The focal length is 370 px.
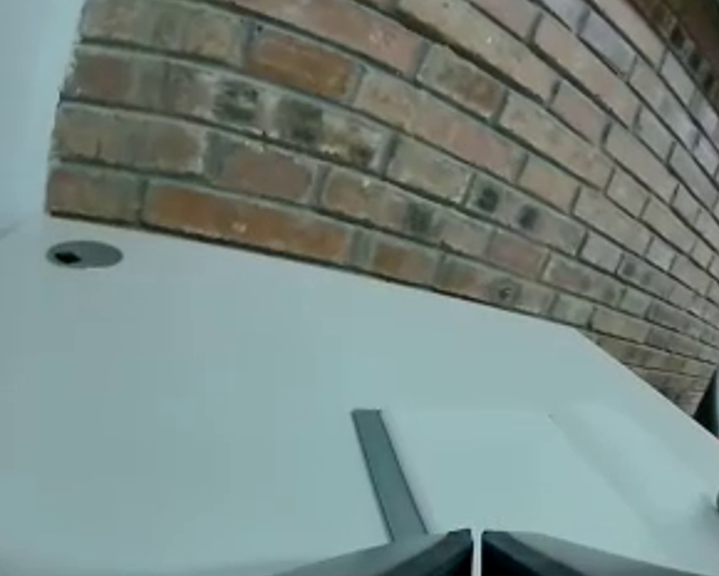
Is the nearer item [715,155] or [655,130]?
[655,130]

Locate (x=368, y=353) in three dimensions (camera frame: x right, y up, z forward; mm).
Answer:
(6, -52, 300)

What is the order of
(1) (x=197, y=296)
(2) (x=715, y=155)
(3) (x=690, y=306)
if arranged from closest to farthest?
(1) (x=197, y=296), (2) (x=715, y=155), (3) (x=690, y=306)

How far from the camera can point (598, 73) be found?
1.507 feet

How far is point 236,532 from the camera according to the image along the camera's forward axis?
12.9cm

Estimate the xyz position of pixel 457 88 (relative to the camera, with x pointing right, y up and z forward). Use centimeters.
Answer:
(10.7, 25.0, 43.8)

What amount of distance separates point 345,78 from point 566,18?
12.43 inches

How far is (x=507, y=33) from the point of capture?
420 mm

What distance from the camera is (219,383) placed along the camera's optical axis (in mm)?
215

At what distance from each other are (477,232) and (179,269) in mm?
371

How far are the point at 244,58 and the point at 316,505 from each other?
41.7 cm

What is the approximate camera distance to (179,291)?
313 mm

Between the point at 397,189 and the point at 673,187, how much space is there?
1.854 ft

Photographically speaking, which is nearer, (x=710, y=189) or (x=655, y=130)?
(x=655, y=130)

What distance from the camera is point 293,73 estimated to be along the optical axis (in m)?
0.399

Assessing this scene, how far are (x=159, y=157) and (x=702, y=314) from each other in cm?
122.1

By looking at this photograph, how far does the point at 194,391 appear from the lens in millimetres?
203

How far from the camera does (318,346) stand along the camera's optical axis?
290mm

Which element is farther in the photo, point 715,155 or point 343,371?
point 715,155

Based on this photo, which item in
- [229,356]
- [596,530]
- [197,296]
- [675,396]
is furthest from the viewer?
[675,396]

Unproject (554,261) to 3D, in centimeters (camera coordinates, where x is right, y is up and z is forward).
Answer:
(31.7, 5.3, 57.0)

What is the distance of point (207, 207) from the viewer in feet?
1.411

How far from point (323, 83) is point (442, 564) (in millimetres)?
447
